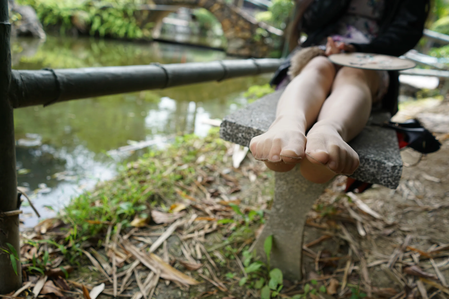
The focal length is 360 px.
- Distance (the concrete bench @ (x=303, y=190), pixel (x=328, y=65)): 27.7 cm.
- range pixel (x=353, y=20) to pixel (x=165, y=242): 74.3 cm.
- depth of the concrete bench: 71.6 cm.
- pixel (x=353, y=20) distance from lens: 95.9 cm.
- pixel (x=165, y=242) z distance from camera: 81.8 cm.
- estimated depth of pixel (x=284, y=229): 75.8 cm.
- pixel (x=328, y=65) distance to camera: 77.6 cm.
